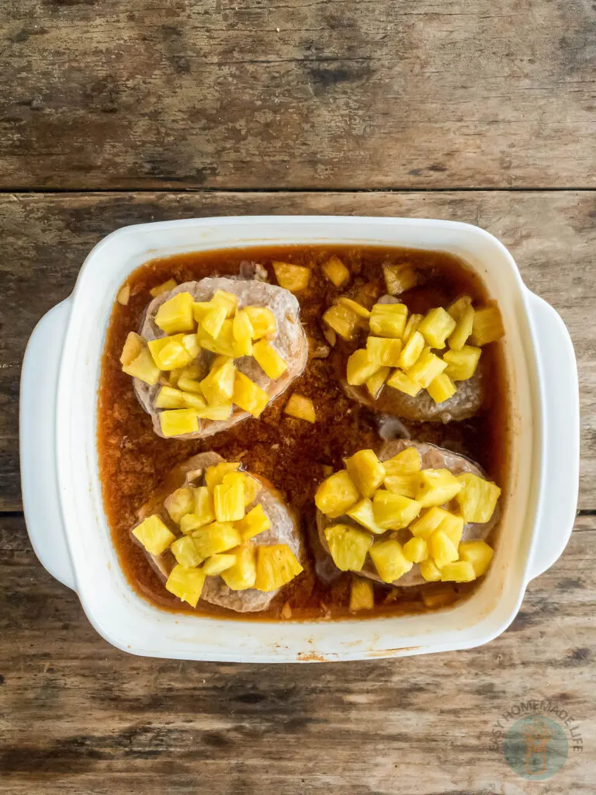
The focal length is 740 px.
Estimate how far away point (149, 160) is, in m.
0.41
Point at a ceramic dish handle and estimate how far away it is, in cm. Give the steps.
Position in the image: (556, 434)
Endpoints: (541, 298), (553, 563)
Span in the image = sqrt((553 - 541)^2 + (563 - 298)^2) = 265 px
Real span ≈ 13.0 cm
Depth = focal length * real span / span in the image = 740 * 13.0 / 265 = 36.3 cm
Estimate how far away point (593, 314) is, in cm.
41.5
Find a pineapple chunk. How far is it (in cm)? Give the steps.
Position in the image: (348, 546)
Endpoints: (333, 525), (361, 568)
Span in the image = sqrt((361 - 333)^2 + (568 - 525)^2) = 51 px
Real span ≈ 2.7 cm
Depth = focal length * real span / span in the image = 740 * 2.7 / 51 = 39.2 cm
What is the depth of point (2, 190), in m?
0.41
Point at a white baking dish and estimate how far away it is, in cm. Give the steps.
Position in the image: (287, 641)
Endpoints: (21, 455), (576, 451)
Span in the image = sqrt((576 - 21)^2 + (455 - 451)^2) = 555 px
Real span ≈ 28.5 cm
Depth = focal length * real span / span in the image = 740 * 28.5 / 555 = 38.0 cm
